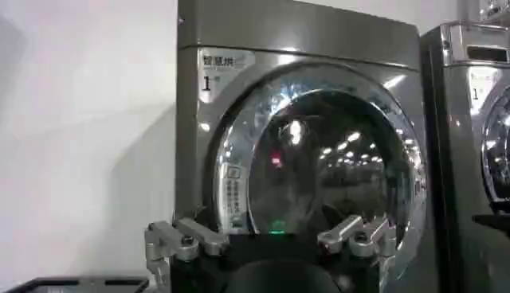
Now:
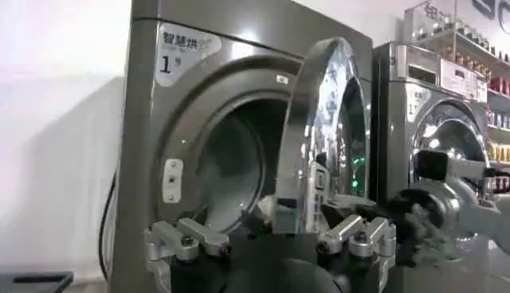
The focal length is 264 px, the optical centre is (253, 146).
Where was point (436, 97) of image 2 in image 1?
[509, 76]
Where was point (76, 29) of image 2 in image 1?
[140, 66]
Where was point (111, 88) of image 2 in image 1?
[171, 113]
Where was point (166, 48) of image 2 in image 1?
[206, 70]
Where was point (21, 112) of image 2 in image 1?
[104, 142]
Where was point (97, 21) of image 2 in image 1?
[156, 57]
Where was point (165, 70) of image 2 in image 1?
[206, 89]
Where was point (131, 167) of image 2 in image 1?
[185, 177]
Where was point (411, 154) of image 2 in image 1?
[483, 146]
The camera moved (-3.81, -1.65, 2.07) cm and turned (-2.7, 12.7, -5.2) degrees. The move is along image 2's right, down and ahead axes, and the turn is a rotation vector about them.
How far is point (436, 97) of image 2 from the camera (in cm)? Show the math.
Same point in image 1: (509, 76)
Lens distortion: small
Without the rotation = (509, 76) rotated by (2.7, -12.7, 5.2) degrees = (421, 93)
Shift in x = 421 - 436 = -15 px
Pixels from centre = 421 - 253 = 168 px
Depth = (focal length · move right - pixels from centre · move ahead) / shift = (264 · (-3.81) - 168 · 2.07) / (-15) = (-1005.84 - 347.76) / (-15) = -1353.6 / (-15) = 90.2 cm
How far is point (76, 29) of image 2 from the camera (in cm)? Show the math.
Same point in image 1: (140, 66)
Lens distortion: small
Without the rotation = (140, 66) rotated by (2.7, -12.7, 5.2) degrees = (69, 26)
Shift in x = 69 - 76 = -7 px, too small to triangulate
Depth by eye ≈ 112.7 cm
